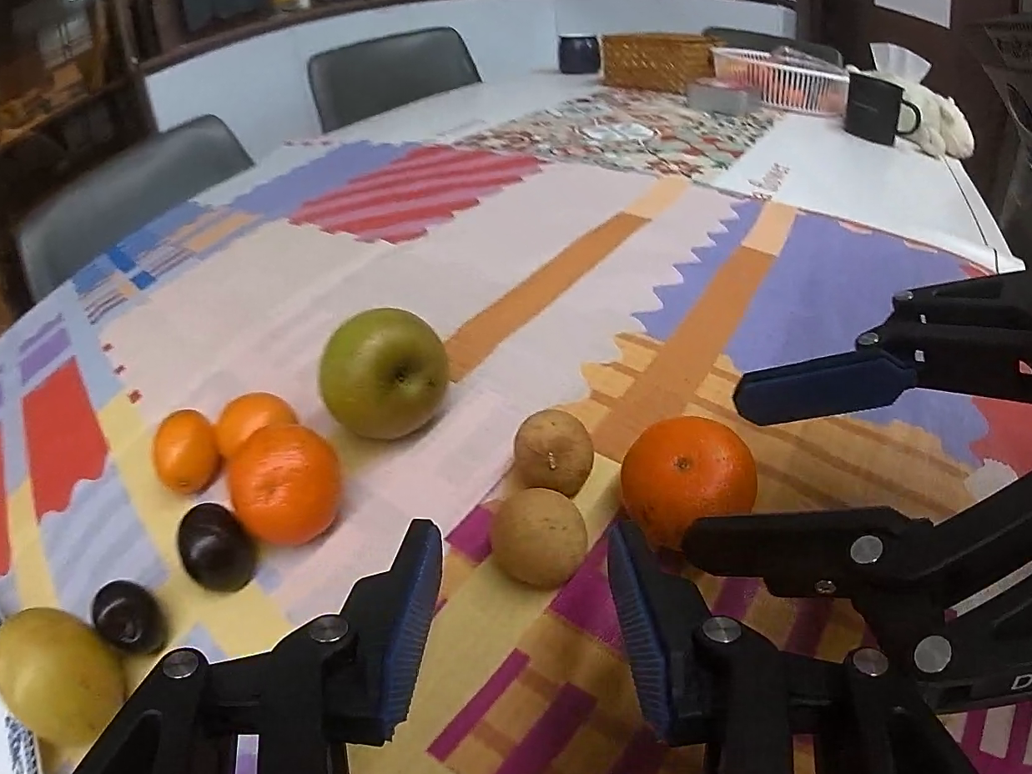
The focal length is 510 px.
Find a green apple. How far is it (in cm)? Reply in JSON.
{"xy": [384, 365], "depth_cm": 16.9}
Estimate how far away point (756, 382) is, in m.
0.147
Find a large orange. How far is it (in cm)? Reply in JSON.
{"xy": [689, 467], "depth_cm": 13.5}
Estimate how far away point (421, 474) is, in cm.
18.2
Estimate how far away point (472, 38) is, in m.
1.356
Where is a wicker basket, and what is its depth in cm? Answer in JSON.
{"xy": [638, 60], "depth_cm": 68.0}
